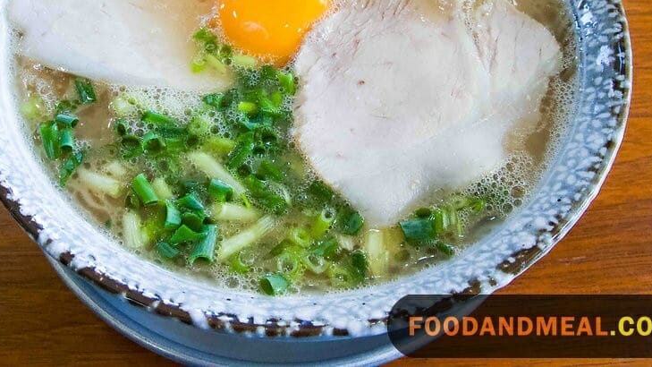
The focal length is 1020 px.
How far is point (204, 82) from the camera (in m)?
0.349
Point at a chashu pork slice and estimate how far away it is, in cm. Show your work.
Pixel: (416, 97)
Edges: (298, 143), (554, 39)
Size in the image = √((554 − 298)² + (143 − 39)²) = 276 px
Actual size ≈ 9.2 cm
Distance from the camera = focal length × actual size ÷ size in the image = 1020 × 9.2 ÷ 276 = 34.0 cm
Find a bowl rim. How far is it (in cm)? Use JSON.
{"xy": [210, 317], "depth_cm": 26.9}
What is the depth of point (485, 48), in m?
0.349
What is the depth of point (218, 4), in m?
0.371
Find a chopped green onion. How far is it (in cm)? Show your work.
Pixel: (245, 237)
Edges: (219, 254), (274, 219)
Size in the image = √((274 − 219)² + (254 − 219)²) = 65 px
Actual size ≈ 2.0 cm
Distance from the camera = focal length × actual size ÷ size in the image = 1020 × 2.0 ÷ 65 = 31.4 cm
